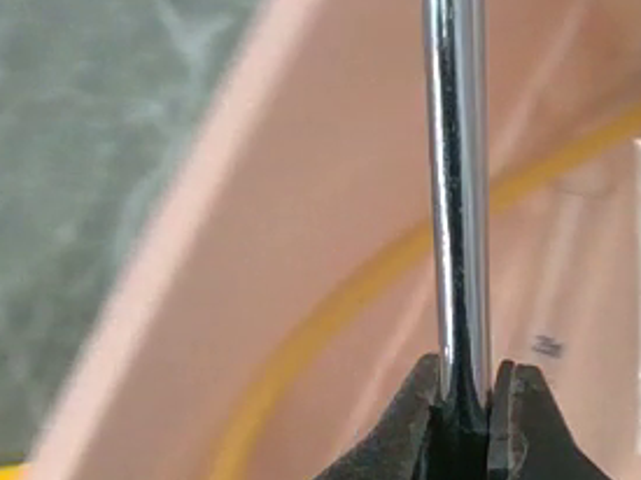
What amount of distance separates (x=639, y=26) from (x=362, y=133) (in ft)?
0.372

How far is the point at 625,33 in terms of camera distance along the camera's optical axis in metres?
0.295

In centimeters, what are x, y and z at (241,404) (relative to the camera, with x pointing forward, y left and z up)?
(24.4, 1.7, -3.8)

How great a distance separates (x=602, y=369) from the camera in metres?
0.305

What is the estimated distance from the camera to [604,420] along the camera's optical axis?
0.303 m

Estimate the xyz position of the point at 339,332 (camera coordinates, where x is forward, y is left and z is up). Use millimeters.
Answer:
(263, -6, -24)

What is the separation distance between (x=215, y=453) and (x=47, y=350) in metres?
0.183

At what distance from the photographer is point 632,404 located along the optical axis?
29.9 centimetres

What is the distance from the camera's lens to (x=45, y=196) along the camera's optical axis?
1.384 ft

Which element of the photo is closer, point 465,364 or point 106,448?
point 465,364

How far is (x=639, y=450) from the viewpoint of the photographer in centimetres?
29.5

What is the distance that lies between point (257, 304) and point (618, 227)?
0.133 metres

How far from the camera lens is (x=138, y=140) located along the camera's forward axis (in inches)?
15.92

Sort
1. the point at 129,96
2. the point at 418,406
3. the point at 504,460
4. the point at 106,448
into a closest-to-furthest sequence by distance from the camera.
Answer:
the point at 504,460
the point at 418,406
the point at 106,448
the point at 129,96

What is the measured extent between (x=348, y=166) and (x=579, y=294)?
11.4 cm

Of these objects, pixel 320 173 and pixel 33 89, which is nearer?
pixel 320 173

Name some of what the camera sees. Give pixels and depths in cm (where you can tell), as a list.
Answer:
- tan hose (353, 301): 26.0 cm
- pink bin (290, 157): 21.7 cm
- tweezers (448, 61)

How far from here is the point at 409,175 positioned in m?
0.255
